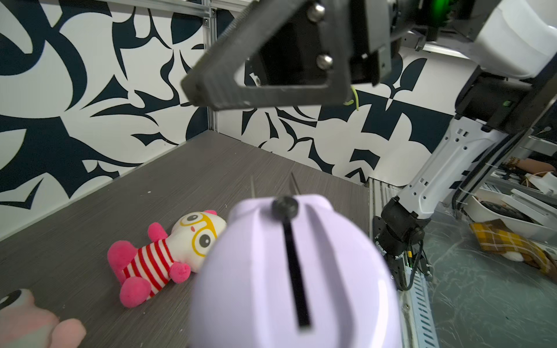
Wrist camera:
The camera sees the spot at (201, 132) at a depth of 879 mm.
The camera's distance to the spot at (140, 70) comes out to 558 mm.
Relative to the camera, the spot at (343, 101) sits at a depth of 110 mm.
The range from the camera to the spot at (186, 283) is 88 mm.
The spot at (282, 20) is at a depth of 90 mm.
